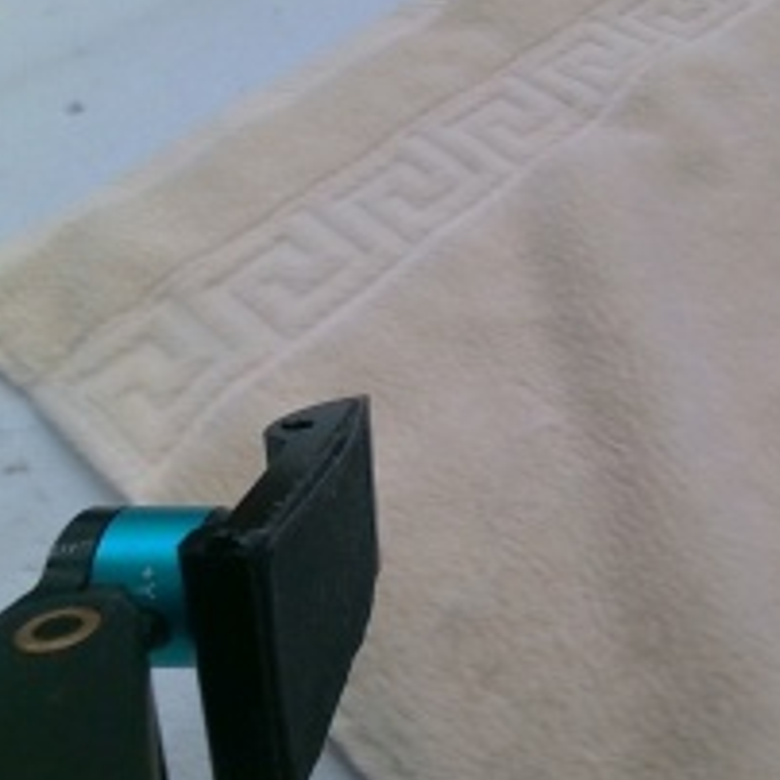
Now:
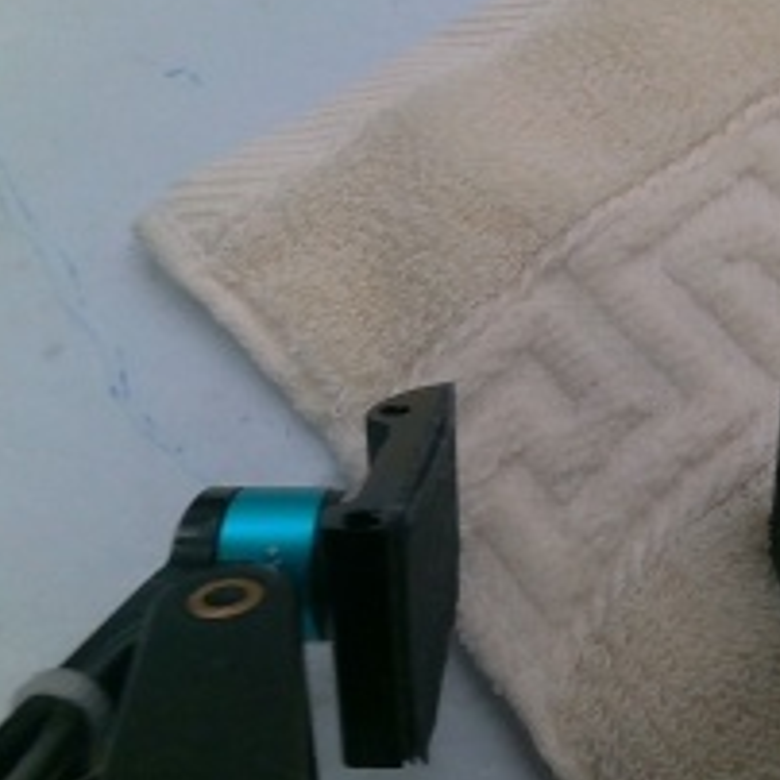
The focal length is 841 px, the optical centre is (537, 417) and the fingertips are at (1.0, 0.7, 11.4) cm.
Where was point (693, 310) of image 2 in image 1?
[241, 308]
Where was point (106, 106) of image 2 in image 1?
out of view
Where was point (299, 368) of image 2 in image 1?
[11, 360]
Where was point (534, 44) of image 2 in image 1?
[163, 183]
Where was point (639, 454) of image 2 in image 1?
[205, 379]
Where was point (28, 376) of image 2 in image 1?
out of view
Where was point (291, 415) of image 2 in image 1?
[7, 385]
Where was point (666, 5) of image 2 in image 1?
[242, 156]
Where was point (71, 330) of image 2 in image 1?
out of view
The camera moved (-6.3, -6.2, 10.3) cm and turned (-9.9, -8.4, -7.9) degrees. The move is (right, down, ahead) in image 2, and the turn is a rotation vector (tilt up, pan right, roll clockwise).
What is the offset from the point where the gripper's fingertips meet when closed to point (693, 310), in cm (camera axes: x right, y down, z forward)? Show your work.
Match in image 1: (241, 308)
Lens distortion: small
Without the rotation = (241, 308) rotated by (9.9, 8.4, 7.9) degrees = (392, 131)
Parallax in x = 392 − 693 = -301 px
Pixels from centre = 392 − 537 = -145 px
Depth = (focal length × move right − pixels from centre × move ahead) ÷ parallax = (841 × (-6.3) − (-145) × 10.3) ÷ (-301) = (-5298.3 − (-1493.5)) ÷ (-301) = -3804.8 ÷ (-301) = 12.6 cm
Right of the camera = (x − centre x) × depth ÷ focal length = (693 − 537) × 12.6 ÷ 841 = 2.3 cm
Down from the camera = (y − centre y) × depth ÷ focal length = (310 − 417) × 12.6 ÷ 841 = -1.6 cm
From the fingertips = (right, down, depth) − fingertips = (2.3, -1.6, 12.6) − (1.0, 0.7, 11.4) = (1.3, -2.3, 1.2) cm
Between the fingers? no
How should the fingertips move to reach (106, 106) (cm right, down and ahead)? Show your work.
Match in image 1: out of view, so can't triangulate
Depth by eye ≈ 14.9 cm
Right of the camera = (x − centre x) × depth ÷ focal length = (106 − 537) × 14.9 ÷ 841 = -7.6 cm
Down from the camera = (y − centre y) × depth ÷ focal length = (106 − 417) × 14.9 ÷ 841 = -5.5 cm
From the fingertips = (right, down, depth) − fingertips = (-7.6, -5.5, 14.9) − (1.0, 0.7, 11.4) = (-8.6, -6.2, 3.5) cm
Between the fingers? no
